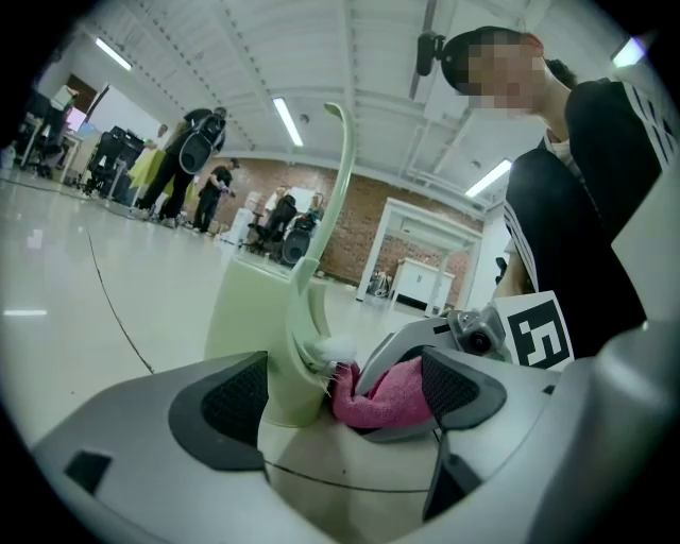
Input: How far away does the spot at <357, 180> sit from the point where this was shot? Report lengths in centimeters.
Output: Looks like 336 centimeters.
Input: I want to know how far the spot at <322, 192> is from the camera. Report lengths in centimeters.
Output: It's roughly 340 centimeters from the lens.
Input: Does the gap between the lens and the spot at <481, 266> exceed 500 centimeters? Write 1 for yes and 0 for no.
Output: 0
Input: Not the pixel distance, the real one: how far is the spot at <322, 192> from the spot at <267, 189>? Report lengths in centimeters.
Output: roughly 145 centimeters
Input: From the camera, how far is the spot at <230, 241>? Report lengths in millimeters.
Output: It's roughly 3080 millimeters from the lens.
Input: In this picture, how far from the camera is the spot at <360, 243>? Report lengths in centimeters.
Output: I'd say 327 centimeters.
